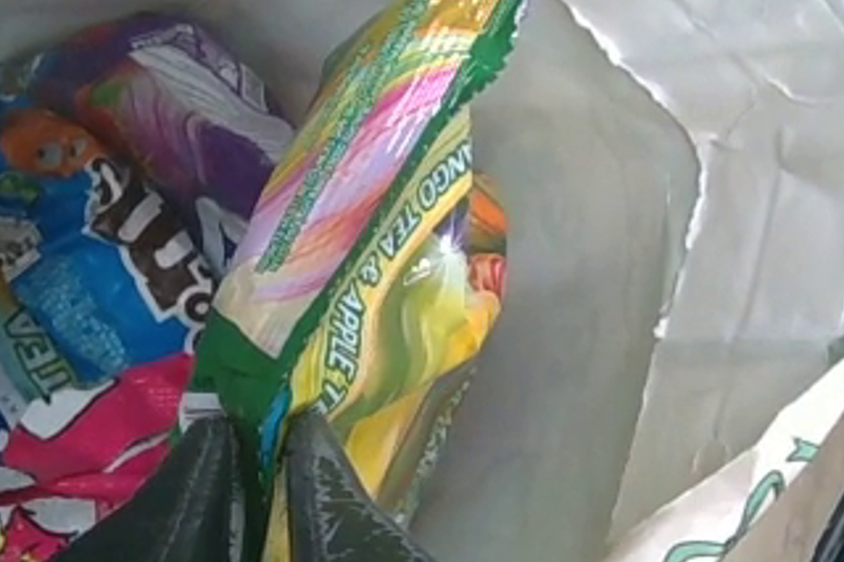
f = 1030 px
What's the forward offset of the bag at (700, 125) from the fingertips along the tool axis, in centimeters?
The bag is 6.2 cm ahead.
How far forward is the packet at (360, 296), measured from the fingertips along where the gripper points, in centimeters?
Estimated 1.6 cm.
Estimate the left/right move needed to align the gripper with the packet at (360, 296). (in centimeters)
It's 1.5 cm to the right.
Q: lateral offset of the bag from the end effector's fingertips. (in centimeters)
Roughly 7.8 cm to the right.
